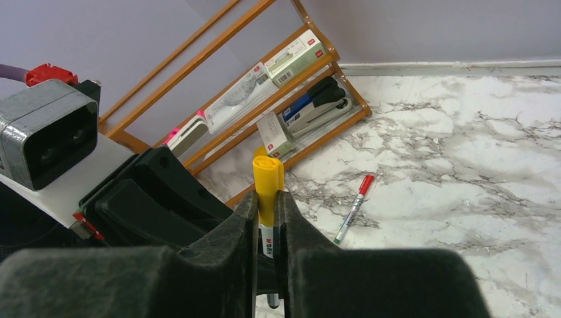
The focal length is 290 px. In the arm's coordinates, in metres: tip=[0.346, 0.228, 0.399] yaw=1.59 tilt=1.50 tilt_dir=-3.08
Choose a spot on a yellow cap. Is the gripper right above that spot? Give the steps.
Yellow cap: pixel (267, 165)
Where the gripper would land: (269, 196)
Gap right in the picture ≈ 0.012 m
Gap up in the picture ≈ 0.005 m
Picture right, in the arm's axes = (cos(yaw), sin(yaw)) = (cos(1.59), sin(1.59)) = (-0.019, 1.000)
Picture up, in the arm's axes = (-sin(yaw), cos(yaw)) = (-1.000, -0.019)
Move = gap right × picture right + gap up × picture up = 0.012 × (-0.019, 1.000) + 0.005 × (-1.000, -0.019) = (-0.005, 0.012) m
Target = tip + move = (0.346, 0.228) + (-0.005, 0.012) = (0.341, 0.240) m
Length of the move = √((-0.005)² + 0.012²) = 0.013 m
Lined up (within 0.02 m)? 0.013 < 0.02, so yes
